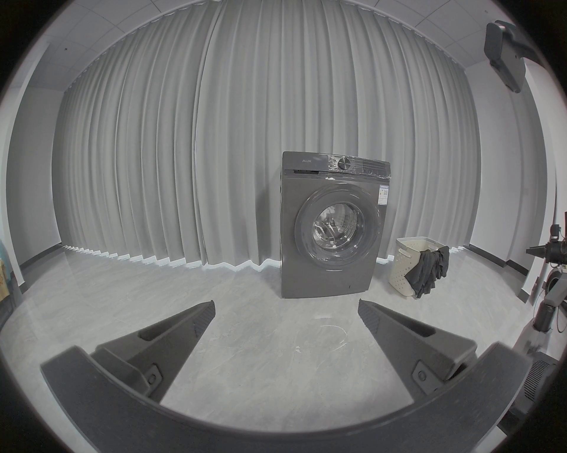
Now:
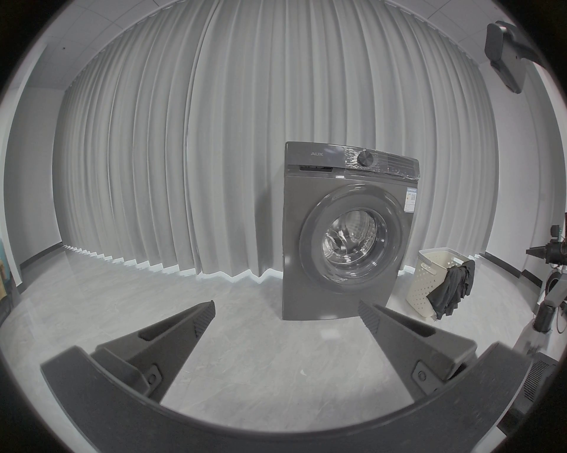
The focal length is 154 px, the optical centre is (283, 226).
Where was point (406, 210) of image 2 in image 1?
[379, 203]
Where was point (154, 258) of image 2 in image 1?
[161, 253]
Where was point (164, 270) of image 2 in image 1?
[171, 263]
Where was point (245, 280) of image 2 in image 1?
[246, 268]
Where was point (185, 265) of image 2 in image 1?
[192, 258]
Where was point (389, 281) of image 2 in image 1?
[370, 263]
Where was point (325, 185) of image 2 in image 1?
[313, 185]
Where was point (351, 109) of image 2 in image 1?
[338, 118]
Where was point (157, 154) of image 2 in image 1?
[166, 157]
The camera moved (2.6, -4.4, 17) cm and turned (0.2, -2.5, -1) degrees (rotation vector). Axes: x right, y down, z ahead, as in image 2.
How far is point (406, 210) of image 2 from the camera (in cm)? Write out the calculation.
Same point in image 1: (379, 203)
Lens distortion: too large to triangulate
Depth ≈ 57.1 cm
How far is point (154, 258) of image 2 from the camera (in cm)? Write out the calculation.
Same point in image 1: (161, 253)
Lens distortion: too large to triangulate
Depth ≈ 110.8 cm
